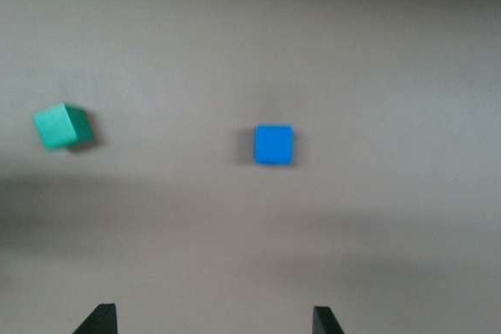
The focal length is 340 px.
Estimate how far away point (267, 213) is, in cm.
51.0
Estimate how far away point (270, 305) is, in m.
0.532
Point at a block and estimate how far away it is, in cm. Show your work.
Pixel: (62, 125)
Opposite edges: (55, 106), (70, 145)
Size in the image = √((70 − 55)² + (145 − 106)²) = 42 px
Physical size ≈ 5.3 cm
Depth = focal length × physical size / size in the image = 340 × 5.3 / 42 = 42.9 cm
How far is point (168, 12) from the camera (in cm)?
46.9
